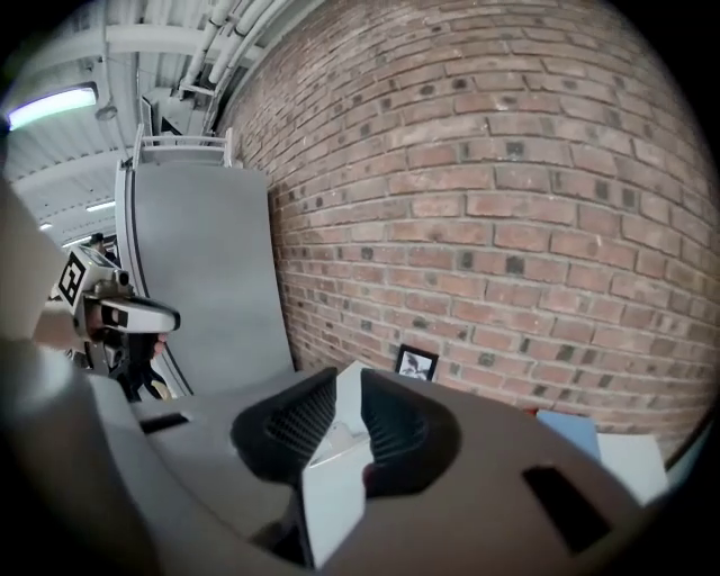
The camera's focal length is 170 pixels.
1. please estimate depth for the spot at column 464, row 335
0.370 m
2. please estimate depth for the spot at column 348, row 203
0.472 m
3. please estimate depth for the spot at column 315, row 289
0.663 m
